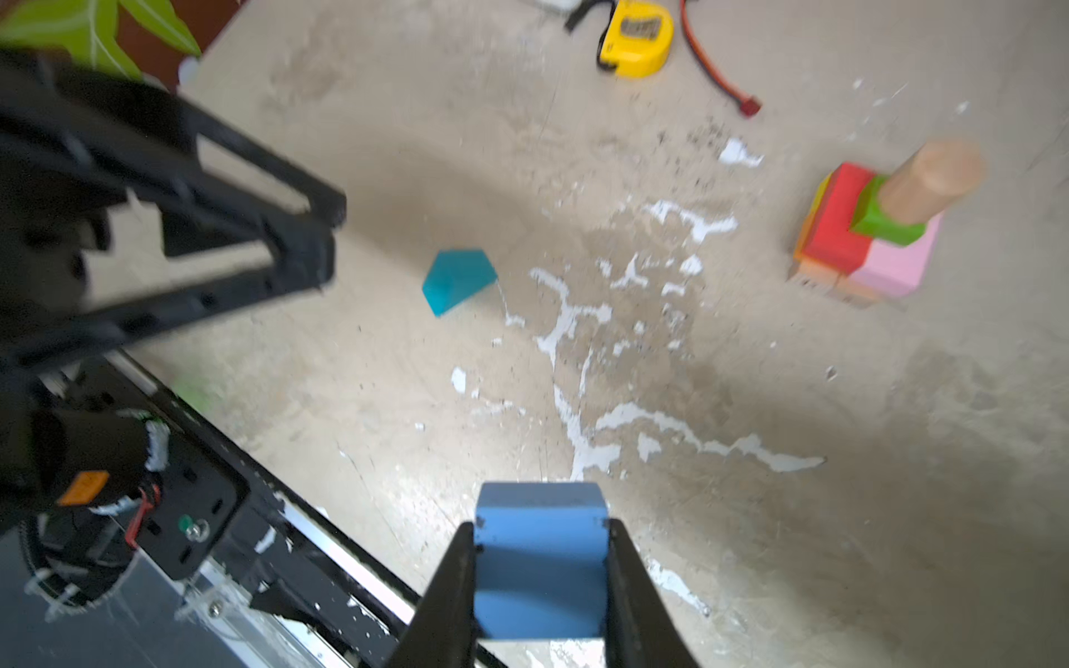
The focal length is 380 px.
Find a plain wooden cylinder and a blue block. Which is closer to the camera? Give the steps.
Plain wooden cylinder: pixel (944, 170), depth ≈ 18.2 cm
Blue block: pixel (462, 272), depth ≈ 28.1 cm
Compare the depths: 18.2 < 28.1
Closer to the camera: plain wooden cylinder
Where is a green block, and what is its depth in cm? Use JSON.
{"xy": [870, 224], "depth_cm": 21.4}
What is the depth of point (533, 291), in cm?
29.4
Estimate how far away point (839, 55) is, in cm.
30.8
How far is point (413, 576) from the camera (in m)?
0.255
